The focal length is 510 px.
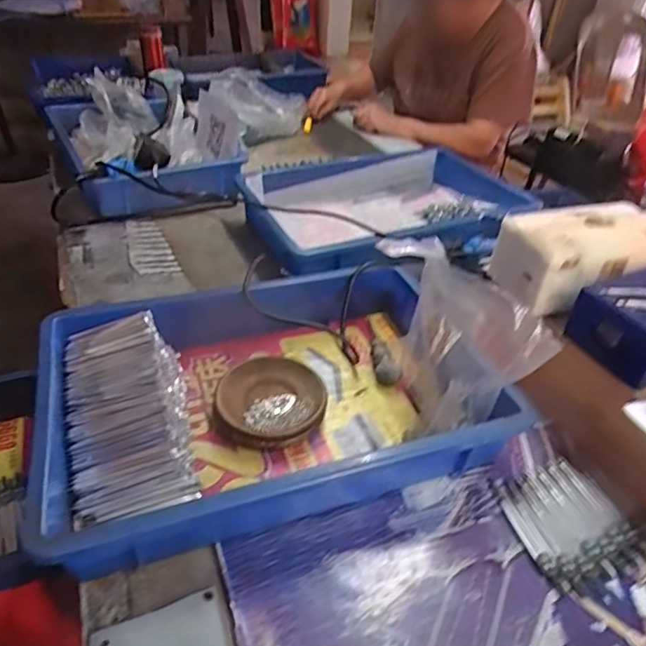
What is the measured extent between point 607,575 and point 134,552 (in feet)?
1.275

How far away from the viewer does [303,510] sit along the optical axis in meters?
0.446

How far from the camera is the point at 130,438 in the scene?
0.448m

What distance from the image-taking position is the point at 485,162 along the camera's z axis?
1.258 metres

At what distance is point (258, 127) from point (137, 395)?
86.3 centimetres

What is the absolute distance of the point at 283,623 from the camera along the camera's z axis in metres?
0.389

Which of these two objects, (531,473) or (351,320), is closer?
(531,473)

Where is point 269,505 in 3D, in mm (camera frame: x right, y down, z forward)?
(-43, 146, 406)

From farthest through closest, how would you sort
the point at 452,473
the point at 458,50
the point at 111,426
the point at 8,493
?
the point at 458,50
the point at 8,493
the point at 452,473
the point at 111,426

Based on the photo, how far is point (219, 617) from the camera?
0.384 meters

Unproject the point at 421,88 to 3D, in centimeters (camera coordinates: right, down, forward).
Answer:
(24.3, -58.1, 128.2)

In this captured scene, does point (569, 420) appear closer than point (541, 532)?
No

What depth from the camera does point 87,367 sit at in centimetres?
49.9

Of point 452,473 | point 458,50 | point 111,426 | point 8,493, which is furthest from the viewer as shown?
point 458,50

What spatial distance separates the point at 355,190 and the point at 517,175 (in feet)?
4.481

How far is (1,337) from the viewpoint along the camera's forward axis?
1460mm

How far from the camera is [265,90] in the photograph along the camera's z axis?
49.49 inches

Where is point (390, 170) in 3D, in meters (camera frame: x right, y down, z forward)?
(0.124, -0.282, 0.954)

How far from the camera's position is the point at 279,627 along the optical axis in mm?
386

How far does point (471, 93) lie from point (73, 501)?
1147 mm

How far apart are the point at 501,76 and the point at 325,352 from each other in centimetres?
85.1

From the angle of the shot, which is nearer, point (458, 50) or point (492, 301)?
point (492, 301)

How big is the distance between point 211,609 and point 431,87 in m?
1.232
